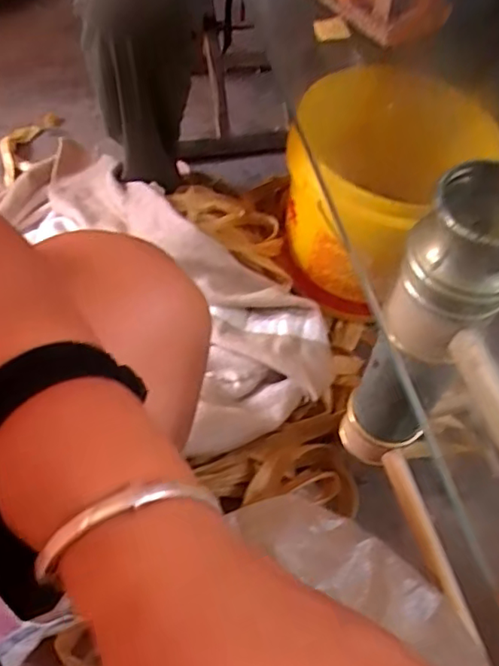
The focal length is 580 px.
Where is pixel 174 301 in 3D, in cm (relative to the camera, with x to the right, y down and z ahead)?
(-4.7, -2.0, 36.0)

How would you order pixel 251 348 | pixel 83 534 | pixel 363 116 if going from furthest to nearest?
1. pixel 363 116
2. pixel 251 348
3. pixel 83 534

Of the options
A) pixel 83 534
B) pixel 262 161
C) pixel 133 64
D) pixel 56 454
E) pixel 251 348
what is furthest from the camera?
pixel 262 161

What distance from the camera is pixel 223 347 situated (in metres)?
0.646

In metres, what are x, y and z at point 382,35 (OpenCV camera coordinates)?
(0.097, -0.217, 0.421)

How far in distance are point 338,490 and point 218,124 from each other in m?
0.694

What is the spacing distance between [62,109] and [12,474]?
1044mm

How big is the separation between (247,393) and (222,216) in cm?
24.5

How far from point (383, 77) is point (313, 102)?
89 millimetres

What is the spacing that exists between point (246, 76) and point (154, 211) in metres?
0.622

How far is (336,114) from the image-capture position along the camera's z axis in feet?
2.431

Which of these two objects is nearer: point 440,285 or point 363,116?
point 440,285

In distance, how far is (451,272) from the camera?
0.370 meters

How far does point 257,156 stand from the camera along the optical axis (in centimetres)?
99.9

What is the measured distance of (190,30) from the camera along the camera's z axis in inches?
23.61

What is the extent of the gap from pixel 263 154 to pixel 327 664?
0.956m

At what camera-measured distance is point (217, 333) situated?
2.140 feet

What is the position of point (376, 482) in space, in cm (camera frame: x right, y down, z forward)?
(15.8, 18.5, 71.0)

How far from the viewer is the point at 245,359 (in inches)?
25.46

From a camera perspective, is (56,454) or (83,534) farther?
(56,454)

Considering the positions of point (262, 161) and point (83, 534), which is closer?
point (83, 534)

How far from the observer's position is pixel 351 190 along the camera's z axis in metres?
0.644

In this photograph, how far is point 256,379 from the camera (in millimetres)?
658
